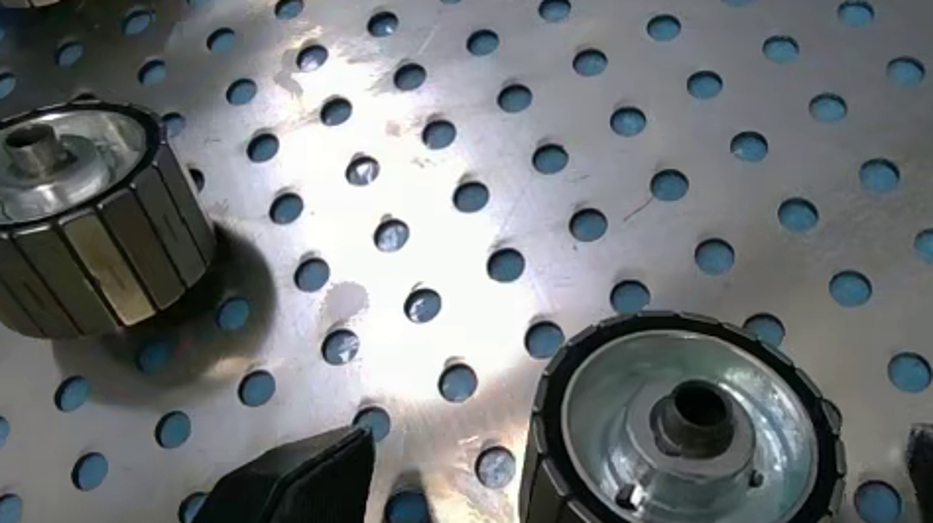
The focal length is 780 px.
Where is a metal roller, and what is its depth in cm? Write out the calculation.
Position in the image: (63, 209)
Endpoints: (16, 119), (117, 327)
Apparent size = √((117 - 16)² + (327 - 119)²) = 231 px
Real size ≈ 3.3 cm
Depth = focal length × real size / apparent size = 780 × 3.3 / 231 = 11.1 cm
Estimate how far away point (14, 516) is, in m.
0.116
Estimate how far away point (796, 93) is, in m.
0.133
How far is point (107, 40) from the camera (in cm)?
15.6
